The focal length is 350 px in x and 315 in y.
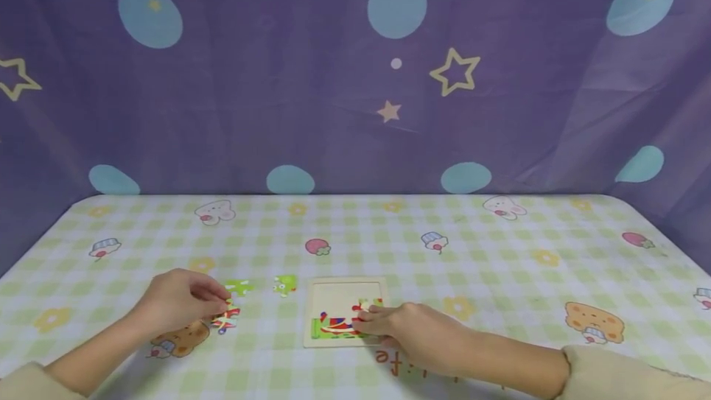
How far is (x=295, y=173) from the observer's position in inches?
23.98

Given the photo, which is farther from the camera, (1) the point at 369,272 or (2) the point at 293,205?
(2) the point at 293,205

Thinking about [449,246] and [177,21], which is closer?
[177,21]

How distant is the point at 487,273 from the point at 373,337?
20.2cm

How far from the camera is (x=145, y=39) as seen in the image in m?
0.440

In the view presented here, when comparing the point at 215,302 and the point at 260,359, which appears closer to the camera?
the point at 260,359

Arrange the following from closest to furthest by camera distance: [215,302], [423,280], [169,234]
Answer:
1. [215,302]
2. [423,280]
3. [169,234]

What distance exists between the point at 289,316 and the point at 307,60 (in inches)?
14.76

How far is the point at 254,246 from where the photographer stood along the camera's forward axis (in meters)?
0.529

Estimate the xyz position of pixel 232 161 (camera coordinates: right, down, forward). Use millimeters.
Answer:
(-207, -71, 588)

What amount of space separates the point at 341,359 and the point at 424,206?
13.54 inches

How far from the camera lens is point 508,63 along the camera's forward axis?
19.87 inches

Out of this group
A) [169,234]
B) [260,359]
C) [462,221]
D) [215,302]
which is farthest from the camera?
[462,221]

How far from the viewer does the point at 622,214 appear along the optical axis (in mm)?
628

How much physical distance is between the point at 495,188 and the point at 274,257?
0.419 meters

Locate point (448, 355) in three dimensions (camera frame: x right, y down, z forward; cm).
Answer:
(8.2, 15.3, 30.6)

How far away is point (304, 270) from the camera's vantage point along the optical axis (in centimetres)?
49.2

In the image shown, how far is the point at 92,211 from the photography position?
58.3cm

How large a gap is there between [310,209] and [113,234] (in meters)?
0.315

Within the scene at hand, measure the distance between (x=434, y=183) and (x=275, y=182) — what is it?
28.5 centimetres

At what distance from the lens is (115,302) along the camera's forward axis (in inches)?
17.03

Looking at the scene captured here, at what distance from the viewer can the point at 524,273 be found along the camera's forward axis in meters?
0.503

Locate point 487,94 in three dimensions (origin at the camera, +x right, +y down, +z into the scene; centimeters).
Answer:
(19.0, -16.8, 52.7)
